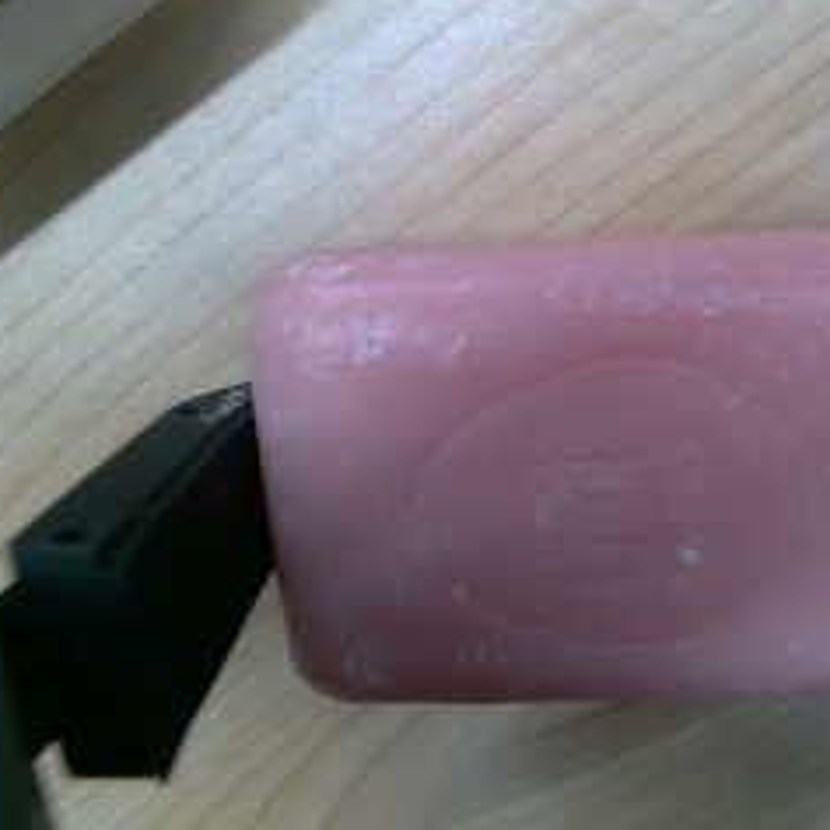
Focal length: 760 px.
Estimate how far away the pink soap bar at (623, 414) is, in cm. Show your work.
Real size ≈ 4.3 cm
Edges: (617, 244), (635, 695)
Apparent size = √((635 - 617)² + (695 - 244)²) = 451 px
Distance from the camera = focal length · real size / apparent size = 760 · 4.3 / 451 = 7.2 cm
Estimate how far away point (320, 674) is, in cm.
7.6
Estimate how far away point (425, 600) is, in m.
0.072
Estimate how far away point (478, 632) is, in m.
0.073
